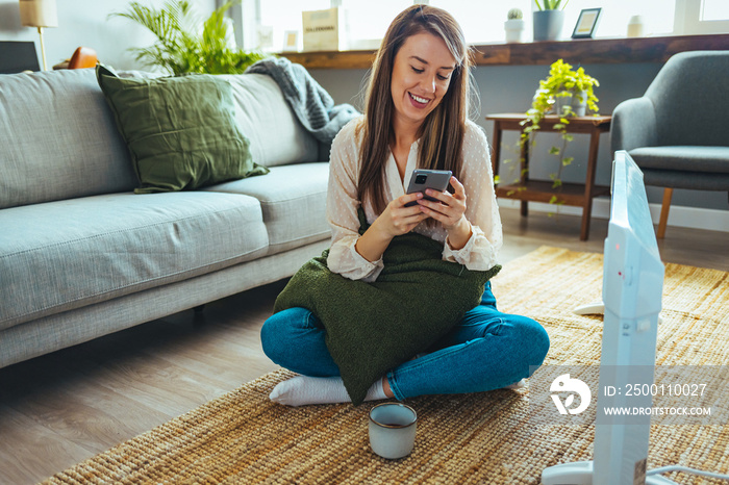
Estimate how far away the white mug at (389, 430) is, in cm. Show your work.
Opposite edges: (392, 402), (392, 459)
Real span ≈ 10.9 cm
Span in the image = 459 - 402 = 57 px
Focal length ≈ 630 px
Depth = focal length * real span / span in the image = 630 * 10.9 / 57 = 120.5 cm
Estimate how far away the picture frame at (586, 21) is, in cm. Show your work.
Opposite edges: (601, 8), (572, 38)
Real span ≈ 21.8 cm
Span in the image = sqrt((601 - 572)^2 + (38 - 8)^2) = 42 px
Depth = focal length * real span / span in the image = 630 * 21.8 / 42 = 327.0 cm
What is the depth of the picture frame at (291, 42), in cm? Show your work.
Opposite edges: (290, 30), (290, 51)
Real span ≈ 15.6 cm
Span in the image = 51 - 30 = 21 px
Depth = focal length * real span / span in the image = 630 * 15.6 / 21 = 468.0 cm
